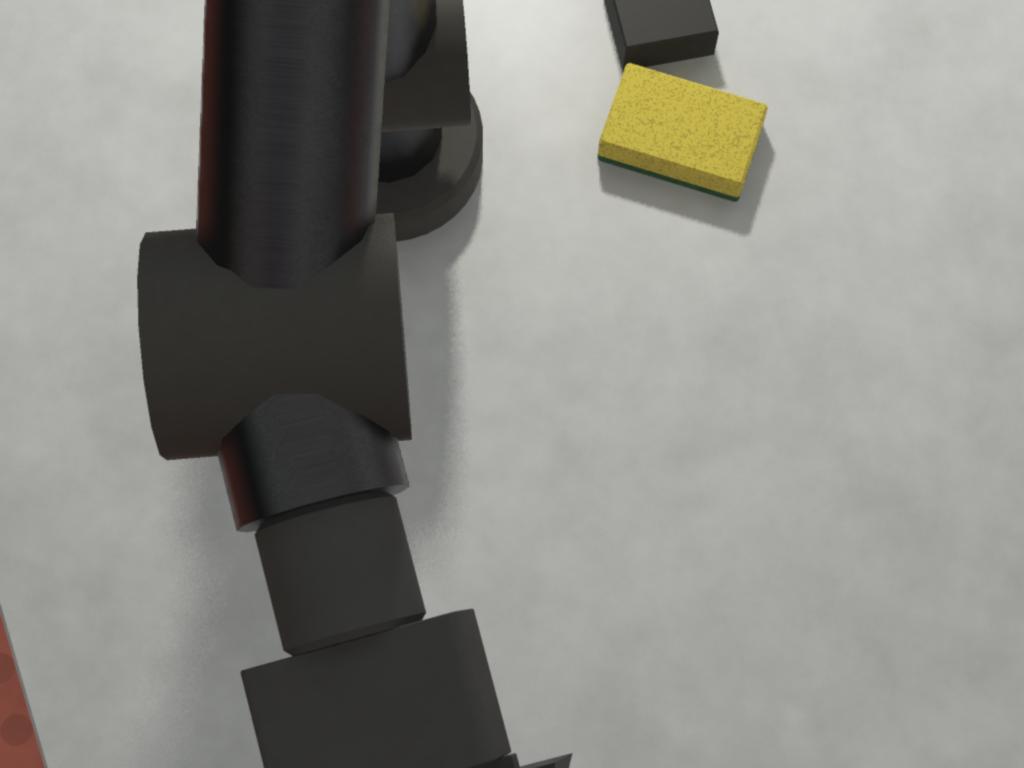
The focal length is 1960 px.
**Find the depth of the sponge seen at (681, 132).
[a] 2060 millimetres [b] 389 millimetres [c] 1182 millimetres [d] 678 millimetres**
[c] 1182 millimetres

**What depth would a depth sensor at the camera report for the surface at (657, 22)?
[a] 485 millimetres [b] 1892 millimetres [c] 1202 millimetres [d] 764 millimetres**
[c] 1202 millimetres

**depth of the surface at (371, 345)
[a] 727 millimetres [b] 1118 millimetres [c] 307 millimetres [d] 473 millimetres**
[a] 727 millimetres

**Depth order question: does the surface at (403, 188) come after the surface at (288, 349) going away from the camera?
[a] No [b] Yes**
[b] Yes

**Please determine how far apart the surface at (371, 345) and the sponge seen at (681, 132) are.
[a] 232 millimetres [b] 500 millimetres [c] 108 millimetres**
[b] 500 millimetres

**dist the surface at (403, 188) to the surface at (77, 310)?
[a] 105 millimetres [b] 207 millimetres**
[b] 207 millimetres

**What depth would a depth sensor at the camera report for the surface at (424, 461)?
[a] 1718 millimetres [b] 3950 millimetres [c] 1133 millimetres [d] 2605 millimetres**
[c] 1133 millimetres

**Let me know the depth of the surface at (701, 156).
[a] 2567 millimetres [b] 1176 millimetres [c] 5604 millimetres [d] 539 millimetres**
[b] 1176 millimetres

